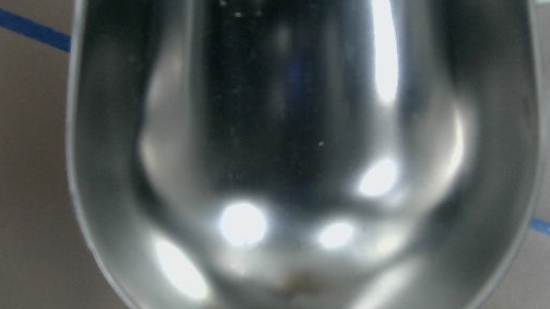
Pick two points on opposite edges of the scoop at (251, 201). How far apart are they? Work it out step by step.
Physical size ~ 12.5 cm
Edges: (73, 201), (531, 201)
Size in pixels = 531 - 73 = 458 px
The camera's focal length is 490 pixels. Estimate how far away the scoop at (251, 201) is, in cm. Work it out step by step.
Depth = focal length * physical size / size in pixels = 490 * 12.5 / 458 = 13.4 cm
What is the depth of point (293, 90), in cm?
13.7
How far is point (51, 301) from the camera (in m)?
0.348
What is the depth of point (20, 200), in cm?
31.9
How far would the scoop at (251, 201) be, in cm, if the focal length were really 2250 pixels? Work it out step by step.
Depth = focal length * physical size / size in pixels = 2250 * 12.5 / 458 = 61.4 cm
